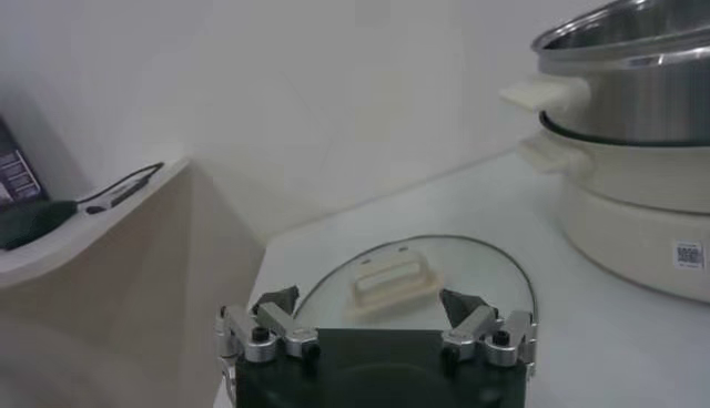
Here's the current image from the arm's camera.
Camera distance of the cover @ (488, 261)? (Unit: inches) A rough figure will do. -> 17 inches
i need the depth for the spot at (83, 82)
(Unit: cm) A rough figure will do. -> 61 centimetres
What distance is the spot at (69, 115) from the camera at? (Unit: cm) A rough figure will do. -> 63 centimetres
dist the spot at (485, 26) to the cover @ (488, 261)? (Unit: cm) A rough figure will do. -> 39 centimetres
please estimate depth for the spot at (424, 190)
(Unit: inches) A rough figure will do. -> 26 inches
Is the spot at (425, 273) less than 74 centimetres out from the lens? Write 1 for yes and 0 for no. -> 1
